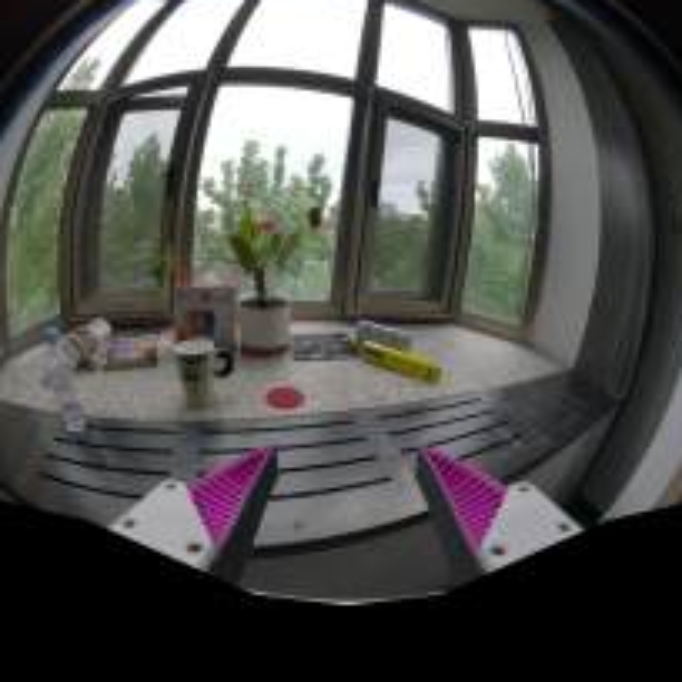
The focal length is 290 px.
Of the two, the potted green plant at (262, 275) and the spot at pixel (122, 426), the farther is the potted green plant at (262, 275).
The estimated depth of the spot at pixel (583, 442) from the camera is 62.2 centimetres.
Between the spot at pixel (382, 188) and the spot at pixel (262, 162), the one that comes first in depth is the spot at pixel (262, 162).
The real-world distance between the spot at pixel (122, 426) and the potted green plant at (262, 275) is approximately 59.6 centimetres.
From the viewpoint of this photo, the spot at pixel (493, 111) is 105.6 centimetres away.
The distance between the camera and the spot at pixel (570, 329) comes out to 103.9 centimetres.
